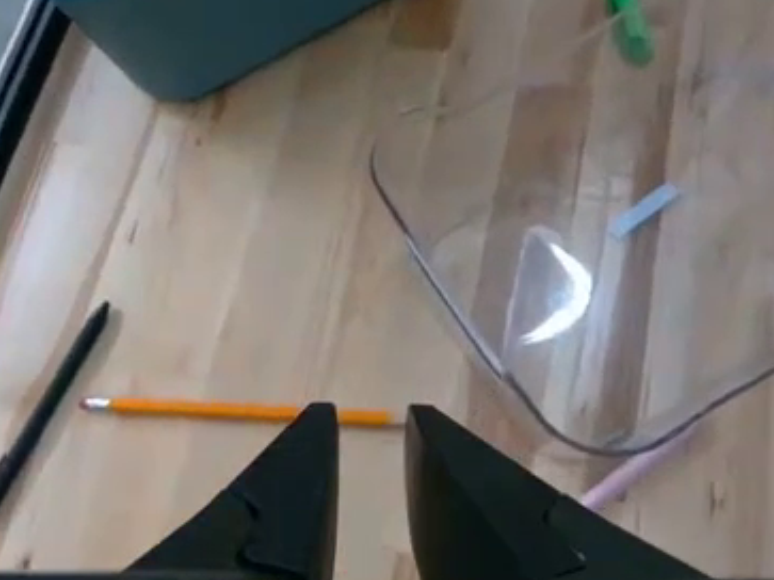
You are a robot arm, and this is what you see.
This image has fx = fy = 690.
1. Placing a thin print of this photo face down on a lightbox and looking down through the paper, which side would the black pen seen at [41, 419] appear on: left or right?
right
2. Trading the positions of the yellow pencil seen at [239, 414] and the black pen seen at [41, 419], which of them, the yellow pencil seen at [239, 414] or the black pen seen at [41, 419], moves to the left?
the yellow pencil
